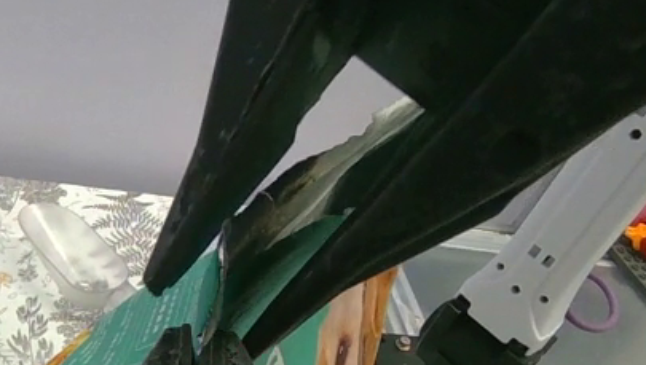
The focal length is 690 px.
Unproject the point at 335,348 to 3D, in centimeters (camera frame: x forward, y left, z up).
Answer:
(23.7, -0.4, -5.8)

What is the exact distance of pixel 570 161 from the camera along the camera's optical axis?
0.466m

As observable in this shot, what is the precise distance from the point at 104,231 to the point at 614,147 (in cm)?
45.4

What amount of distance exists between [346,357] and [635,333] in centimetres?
68.1

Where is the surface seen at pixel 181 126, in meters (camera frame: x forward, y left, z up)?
(0.725, 0.152, 0.059)

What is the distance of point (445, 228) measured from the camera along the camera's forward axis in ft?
0.439

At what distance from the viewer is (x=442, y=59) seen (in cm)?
13.8

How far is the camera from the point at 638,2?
0.316 ft

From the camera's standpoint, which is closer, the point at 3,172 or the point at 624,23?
the point at 624,23

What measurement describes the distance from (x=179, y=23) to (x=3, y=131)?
21.3cm

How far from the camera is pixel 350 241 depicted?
5.23 inches

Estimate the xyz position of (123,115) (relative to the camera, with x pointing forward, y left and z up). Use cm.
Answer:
(70.0, 20.7, 7.0)

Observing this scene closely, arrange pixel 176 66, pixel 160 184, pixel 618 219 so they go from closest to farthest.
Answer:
1. pixel 618 219
2. pixel 176 66
3. pixel 160 184

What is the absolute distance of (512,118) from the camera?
11.3cm

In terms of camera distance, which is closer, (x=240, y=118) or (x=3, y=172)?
(x=240, y=118)

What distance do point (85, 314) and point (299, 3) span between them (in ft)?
1.684

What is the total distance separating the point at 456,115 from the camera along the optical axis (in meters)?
0.119

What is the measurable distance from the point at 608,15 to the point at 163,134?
659 millimetres

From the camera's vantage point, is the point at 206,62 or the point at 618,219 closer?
the point at 618,219

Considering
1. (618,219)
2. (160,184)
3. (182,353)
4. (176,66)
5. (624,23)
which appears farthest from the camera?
(160,184)

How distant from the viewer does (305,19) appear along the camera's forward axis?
12.3cm

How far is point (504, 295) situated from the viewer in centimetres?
49.8

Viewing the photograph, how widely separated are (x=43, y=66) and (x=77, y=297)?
0.232m
